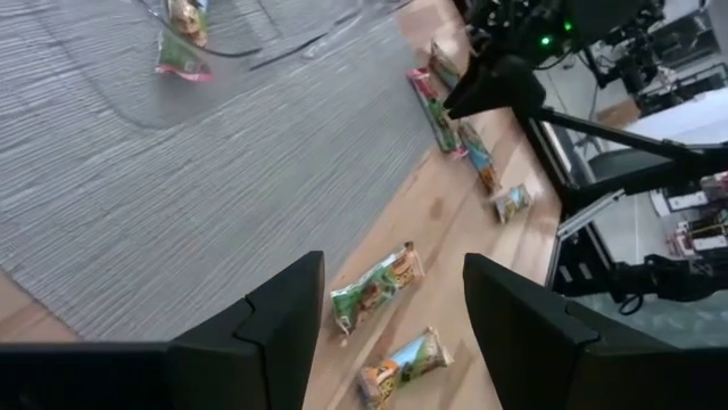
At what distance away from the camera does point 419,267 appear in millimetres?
388

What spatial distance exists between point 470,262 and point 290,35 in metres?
0.333

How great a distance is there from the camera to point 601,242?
0.800 m

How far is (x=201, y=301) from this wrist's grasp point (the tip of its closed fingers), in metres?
0.177

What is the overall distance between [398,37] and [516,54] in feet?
0.541

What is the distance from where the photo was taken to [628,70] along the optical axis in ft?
4.904

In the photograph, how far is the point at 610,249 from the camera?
837mm

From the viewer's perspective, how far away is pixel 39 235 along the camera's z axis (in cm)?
19.1

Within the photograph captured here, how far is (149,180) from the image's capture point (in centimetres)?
23.5

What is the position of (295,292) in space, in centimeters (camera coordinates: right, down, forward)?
(-1.5, 1.8, 7.8)

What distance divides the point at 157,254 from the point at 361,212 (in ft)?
0.602

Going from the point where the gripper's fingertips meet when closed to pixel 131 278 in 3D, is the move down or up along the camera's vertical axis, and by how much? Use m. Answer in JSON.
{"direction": "down", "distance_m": 0.022}

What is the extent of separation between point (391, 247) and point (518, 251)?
0.289 metres

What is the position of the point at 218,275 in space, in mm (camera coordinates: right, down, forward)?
(-100, 45, 249)

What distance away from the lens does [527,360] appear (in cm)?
7.4

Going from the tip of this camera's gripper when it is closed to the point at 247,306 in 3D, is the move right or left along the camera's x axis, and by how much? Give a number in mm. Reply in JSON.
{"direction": "left", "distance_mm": 33}

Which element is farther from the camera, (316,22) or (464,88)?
(464,88)

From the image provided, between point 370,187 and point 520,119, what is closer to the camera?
point 370,187

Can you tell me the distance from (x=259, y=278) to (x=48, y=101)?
165 mm

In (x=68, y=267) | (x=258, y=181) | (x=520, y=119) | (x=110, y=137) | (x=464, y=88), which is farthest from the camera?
(x=520, y=119)

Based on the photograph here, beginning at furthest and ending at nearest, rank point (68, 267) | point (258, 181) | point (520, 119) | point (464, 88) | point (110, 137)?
point (520, 119)
point (464, 88)
point (258, 181)
point (110, 137)
point (68, 267)

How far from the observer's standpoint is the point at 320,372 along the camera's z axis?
281 millimetres

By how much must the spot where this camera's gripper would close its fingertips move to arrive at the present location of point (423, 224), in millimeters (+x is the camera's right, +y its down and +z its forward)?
(55, 0, 315)

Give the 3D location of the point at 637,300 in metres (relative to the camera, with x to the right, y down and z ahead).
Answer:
(0.608, 0.206, 0.819)

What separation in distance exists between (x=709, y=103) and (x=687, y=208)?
130.9 centimetres

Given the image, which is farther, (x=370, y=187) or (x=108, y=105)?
(x=370, y=187)

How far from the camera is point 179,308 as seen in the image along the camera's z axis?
0.744 ft
